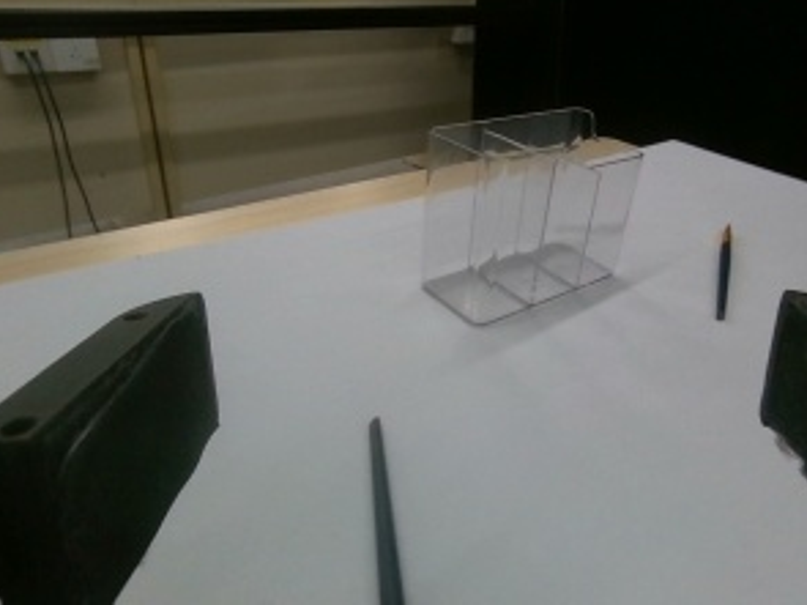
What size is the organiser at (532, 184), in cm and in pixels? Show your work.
Actual size ~ 11.9 cm
Edge pixels: (532, 116), (532, 305)
Size in the image = 305 - 116 = 189 px
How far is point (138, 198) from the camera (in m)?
1.43
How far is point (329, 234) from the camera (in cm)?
43.4
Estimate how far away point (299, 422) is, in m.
0.27
